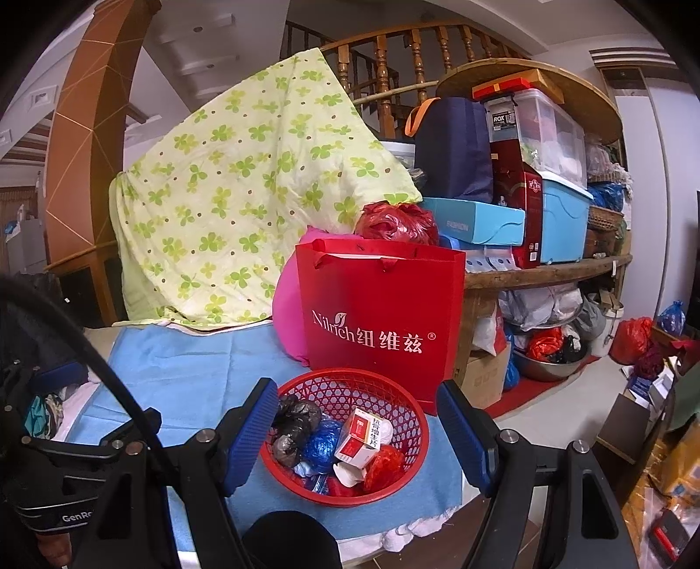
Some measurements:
Query: Please tell me the depth of the point at (555,204) as seen from the camera. No need to be exact. Spell it out.
Result: six hundred ninety-nine millimetres
Query: For this image, determine the depth of the point at (189,345). No need to be exact. Spell it out.
Result: eight hundred forty millimetres
Query: Give me the range from the camera to the point at (357,476). No need to be exact. Spell it out.
Result: three hundred thirty millimetres
Query: What's farther from the viewpoint: the point at (544,395) or the point at (493,202)?
Result: the point at (544,395)
Query: What is the depth value of the point at (350,145)? No need to be exact. Spell it out.
Result: eight hundred fifty-three millimetres
Query: I'd like the distance from the camera to the point at (363,323). No need to be exact. Spell it out.
Result: four hundred eighty-seven millimetres
Query: Could you tell me how far apart the point at (350,145) and the point at (555,204) really are? No need to be exact. Spell it out.
Result: seven hundred seventy-five millimetres
Query: Q: distance between the point at (493,202) and the point at (189,345)? No need to be exact. Spell it out.
Result: one thousand one hundred sixty-six millimetres
